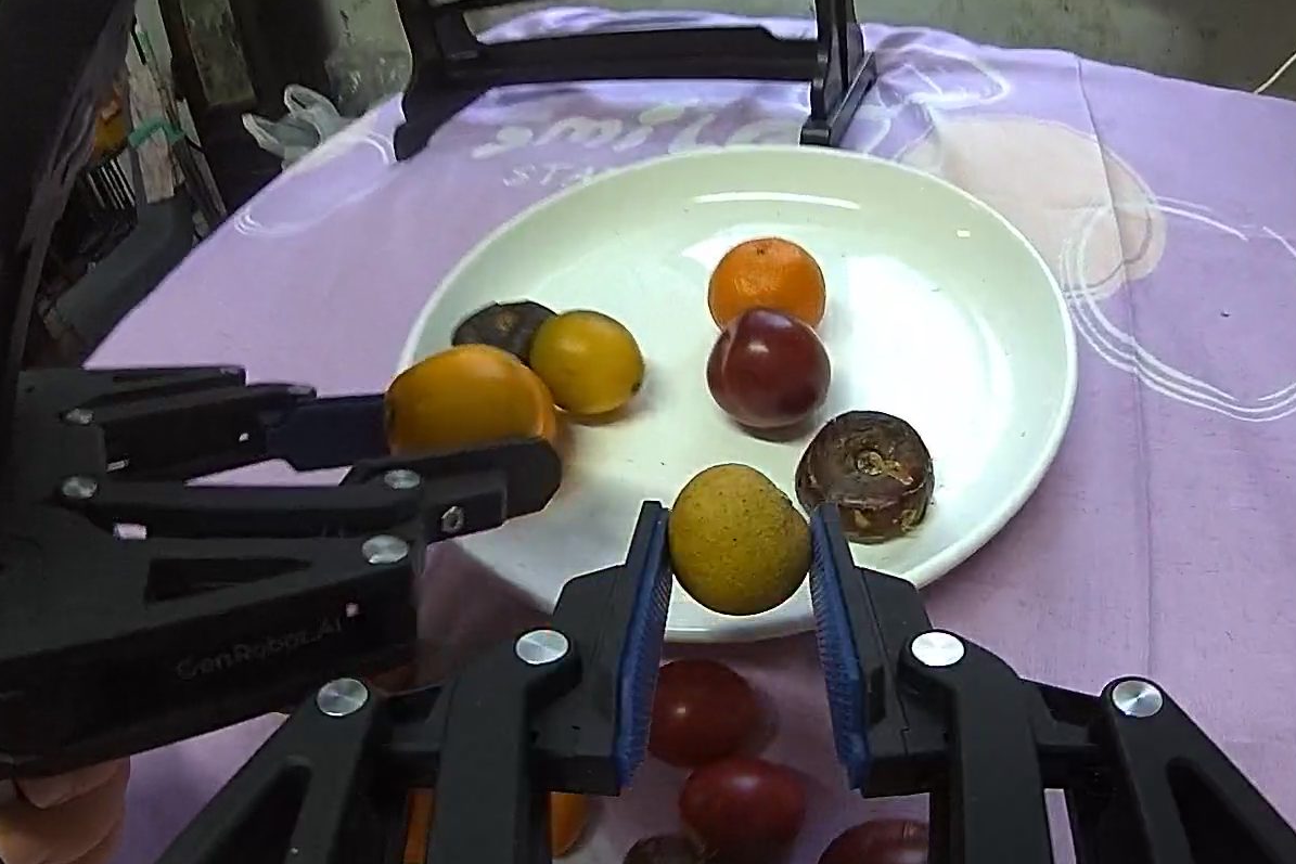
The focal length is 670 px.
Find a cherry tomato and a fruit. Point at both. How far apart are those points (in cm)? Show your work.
Cherry tomato: pixel (740, 807), depth ~ 13.1 cm
Fruit: pixel (740, 542), depth ~ 10.7 cm
Offset in the image plane ~ 7.6 cm
Depth offset = 13.1 - 10.7 = 2.4 cm
Total distance = sqrt(offset in the image plane**2 + depth offset**2) = sqrt(7.6**2 + 2.4**2) = 8.0 cm
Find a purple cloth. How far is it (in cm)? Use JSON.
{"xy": [1294, 513], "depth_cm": 17.5}
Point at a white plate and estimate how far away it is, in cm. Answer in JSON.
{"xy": [945, 326], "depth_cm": 26.3}
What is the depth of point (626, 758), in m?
0.066
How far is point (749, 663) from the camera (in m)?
0.182
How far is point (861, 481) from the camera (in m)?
0.191
